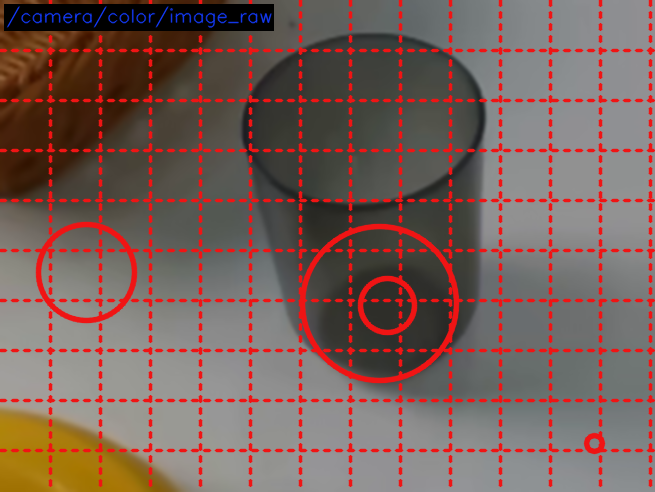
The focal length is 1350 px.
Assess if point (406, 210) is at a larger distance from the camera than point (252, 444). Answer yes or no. No
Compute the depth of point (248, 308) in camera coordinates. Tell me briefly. About 457 mm from the camera.
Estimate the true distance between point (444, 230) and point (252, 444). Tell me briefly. 99 mm or so.
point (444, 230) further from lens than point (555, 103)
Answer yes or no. No
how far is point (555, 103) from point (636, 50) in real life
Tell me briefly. roughly 45 mm
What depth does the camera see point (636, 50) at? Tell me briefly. Depth: 524 mm.
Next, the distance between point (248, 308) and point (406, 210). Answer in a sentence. I get 114 mm.
